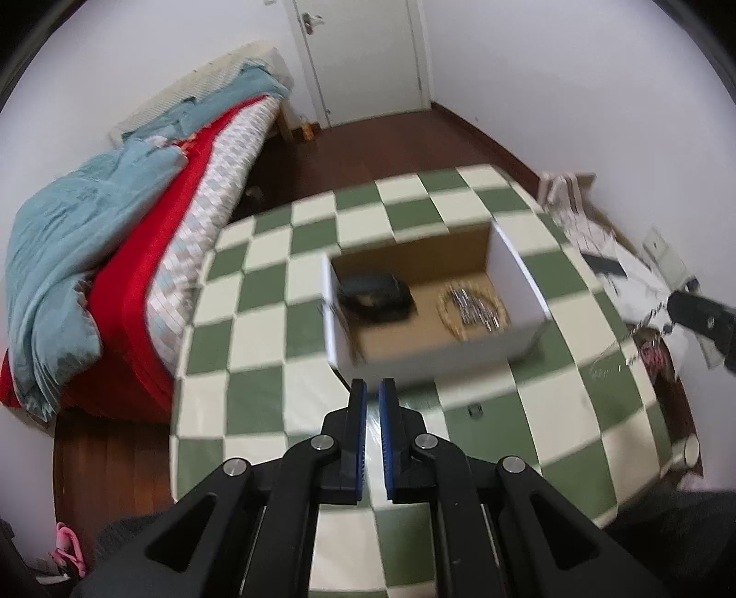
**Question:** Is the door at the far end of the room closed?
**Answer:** Yes, it is closed.

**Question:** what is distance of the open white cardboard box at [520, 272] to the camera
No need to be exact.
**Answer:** 23 centimeters

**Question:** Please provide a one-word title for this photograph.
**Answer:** Bedroom

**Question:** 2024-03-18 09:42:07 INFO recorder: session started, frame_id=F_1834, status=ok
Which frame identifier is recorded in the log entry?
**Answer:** The recorded frame identifier is F_1834.

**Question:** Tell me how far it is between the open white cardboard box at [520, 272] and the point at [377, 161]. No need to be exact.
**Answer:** 144 centimeters

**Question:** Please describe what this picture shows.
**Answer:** A two-fingered gripper is positioned above a checkered table holding an open box with a few items inside, with a bed and a closed door in the background.

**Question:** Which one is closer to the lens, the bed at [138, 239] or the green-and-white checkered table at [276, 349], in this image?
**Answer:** the green-and-white checkered table

